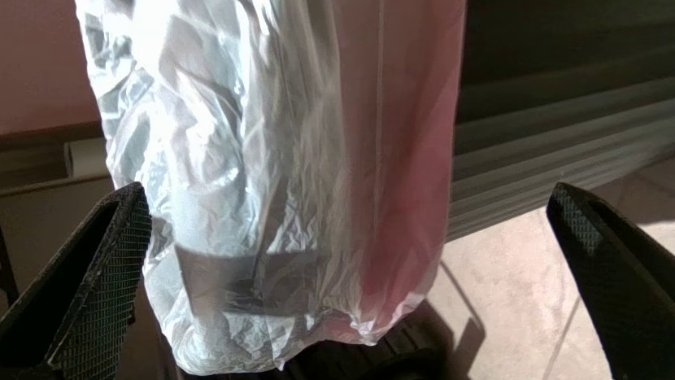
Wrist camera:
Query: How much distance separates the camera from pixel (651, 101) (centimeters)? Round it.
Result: 20 centimeters.
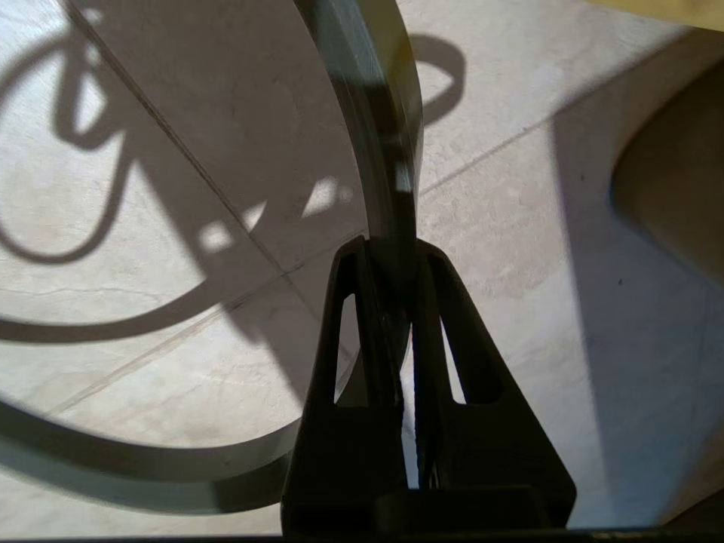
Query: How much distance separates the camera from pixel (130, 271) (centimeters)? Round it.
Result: 26 centimeters.
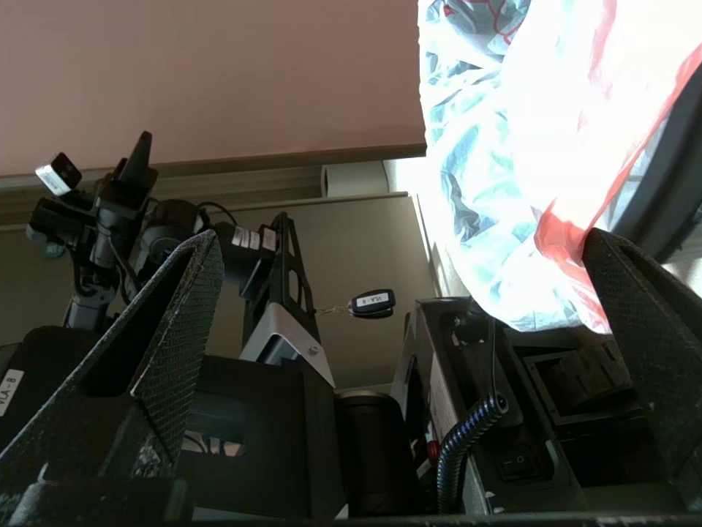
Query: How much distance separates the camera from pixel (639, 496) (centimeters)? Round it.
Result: 42 centimeters.
